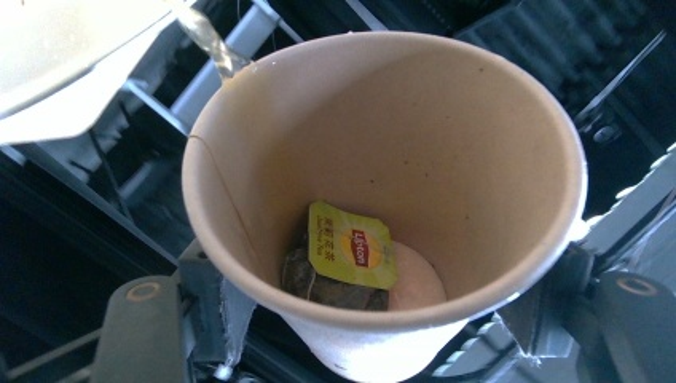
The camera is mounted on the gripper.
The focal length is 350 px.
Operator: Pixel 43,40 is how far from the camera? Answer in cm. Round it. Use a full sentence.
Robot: The distance between the camera and pixel 43,40 comes out to 26 cm.
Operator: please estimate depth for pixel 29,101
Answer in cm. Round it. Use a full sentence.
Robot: Along the camera's viewing axis, pixel 29,101 is 30 cm out.
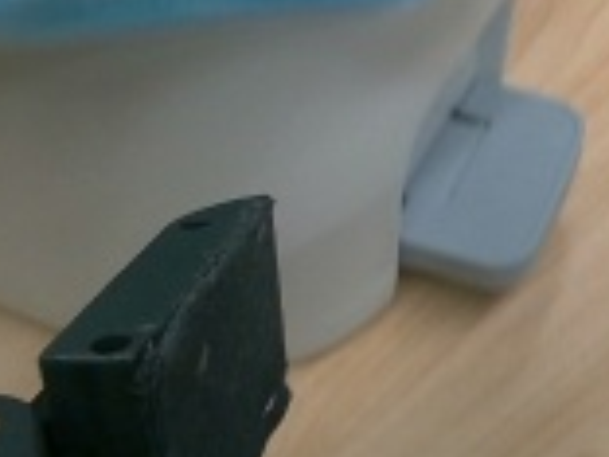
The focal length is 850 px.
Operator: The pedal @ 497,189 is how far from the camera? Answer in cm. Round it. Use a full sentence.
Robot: The distance between the camera and the pedal @ 497,189 comes out to 23 cm.
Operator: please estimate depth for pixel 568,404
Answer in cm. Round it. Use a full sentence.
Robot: Along the camera's viewing axis, pixel 568,404 is 22 cm out.
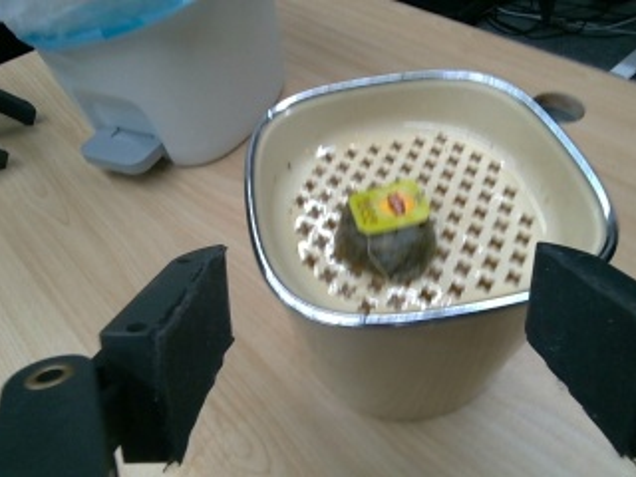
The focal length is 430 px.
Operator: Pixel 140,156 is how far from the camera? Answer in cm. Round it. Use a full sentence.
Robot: The distance between the camera and pixel 140,156 comes out to 36 cm.
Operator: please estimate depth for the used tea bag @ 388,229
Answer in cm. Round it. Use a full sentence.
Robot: Along the camera's viewing axis, the used tea bag @ 388,229 is 18 cm out.
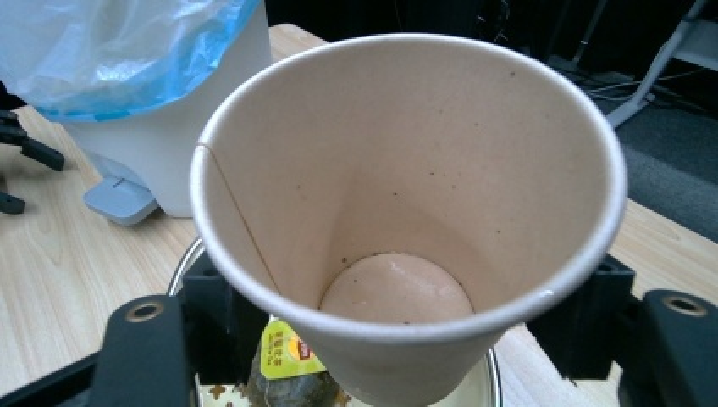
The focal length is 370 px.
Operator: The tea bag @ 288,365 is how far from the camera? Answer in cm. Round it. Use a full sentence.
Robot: The distance between the camera and the tea bag @ 288,365 comes out to 16 cm.
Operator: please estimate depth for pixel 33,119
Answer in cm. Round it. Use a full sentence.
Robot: Along the camera's viewing axis, pixel 33,119 is 49 cm out.
